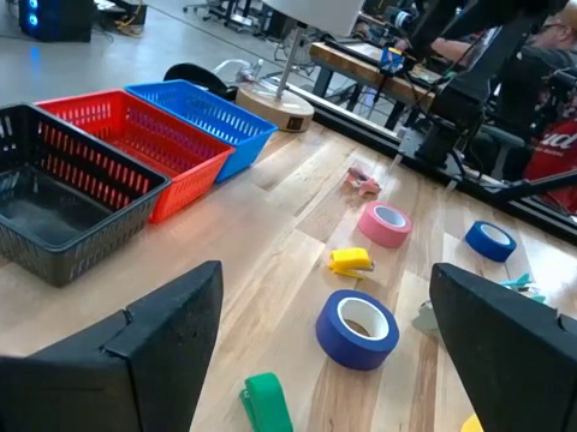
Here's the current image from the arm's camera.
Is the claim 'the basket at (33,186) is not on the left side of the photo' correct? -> no
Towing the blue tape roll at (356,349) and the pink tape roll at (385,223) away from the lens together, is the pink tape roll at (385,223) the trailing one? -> no
